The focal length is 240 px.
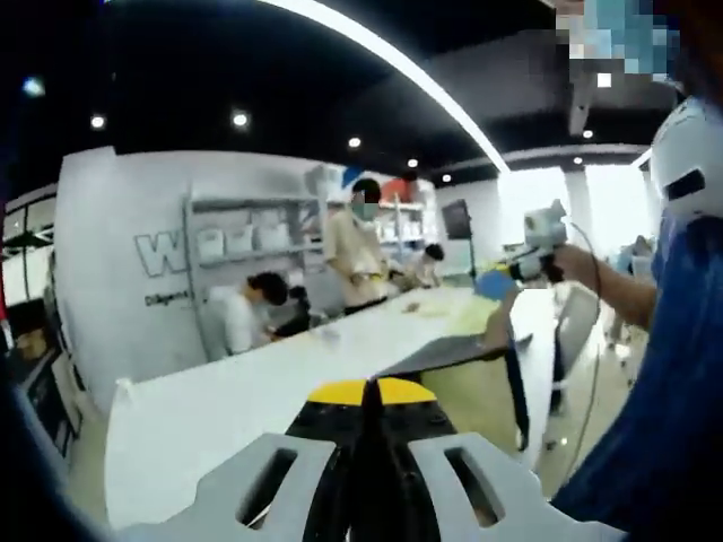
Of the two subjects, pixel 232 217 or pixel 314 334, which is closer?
pixel 314 334

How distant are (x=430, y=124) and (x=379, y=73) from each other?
1.516 m

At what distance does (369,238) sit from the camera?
176.8cm

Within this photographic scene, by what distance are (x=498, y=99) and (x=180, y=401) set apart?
425.6cm

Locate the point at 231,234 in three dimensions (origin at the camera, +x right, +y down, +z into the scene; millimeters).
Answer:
(-1292, -355, 2008)

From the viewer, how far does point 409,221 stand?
4.529m

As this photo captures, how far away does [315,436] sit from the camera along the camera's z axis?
65mm

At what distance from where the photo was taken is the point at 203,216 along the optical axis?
87.54 inches

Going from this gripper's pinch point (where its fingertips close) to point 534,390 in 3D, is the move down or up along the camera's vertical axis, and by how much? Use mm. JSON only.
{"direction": "down", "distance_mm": 303}

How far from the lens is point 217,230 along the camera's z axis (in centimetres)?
188.7

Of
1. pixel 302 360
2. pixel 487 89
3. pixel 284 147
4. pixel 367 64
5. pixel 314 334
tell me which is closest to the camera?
pixel 302 360

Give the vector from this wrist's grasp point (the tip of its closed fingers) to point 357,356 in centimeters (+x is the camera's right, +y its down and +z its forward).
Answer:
(-3.8, 30.3, 84.1)

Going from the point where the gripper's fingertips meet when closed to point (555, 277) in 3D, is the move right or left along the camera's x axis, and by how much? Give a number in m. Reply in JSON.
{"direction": "right", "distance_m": 0.315}

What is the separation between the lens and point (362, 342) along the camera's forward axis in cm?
110.7

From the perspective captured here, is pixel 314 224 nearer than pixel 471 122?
No

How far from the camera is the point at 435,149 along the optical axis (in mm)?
4147

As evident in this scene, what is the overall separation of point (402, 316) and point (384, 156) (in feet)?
12.063

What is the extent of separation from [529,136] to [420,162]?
95.25 inches

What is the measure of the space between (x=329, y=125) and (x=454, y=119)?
1.963 m

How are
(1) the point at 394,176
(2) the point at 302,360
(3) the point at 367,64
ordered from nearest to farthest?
(2) the point at 302,360, (3) the point at 367,64, (1) the point at 394,176

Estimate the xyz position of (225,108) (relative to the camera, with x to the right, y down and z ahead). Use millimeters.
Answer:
(-1600, -1836, 1896)

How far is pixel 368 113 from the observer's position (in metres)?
2.802

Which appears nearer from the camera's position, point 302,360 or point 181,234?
point 302,360

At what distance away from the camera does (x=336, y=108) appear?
2.575m

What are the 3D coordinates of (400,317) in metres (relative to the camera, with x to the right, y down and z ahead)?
(0.201, 0.279, 1.427)

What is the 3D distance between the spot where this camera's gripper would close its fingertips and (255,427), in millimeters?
622

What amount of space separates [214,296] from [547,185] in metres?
6.621
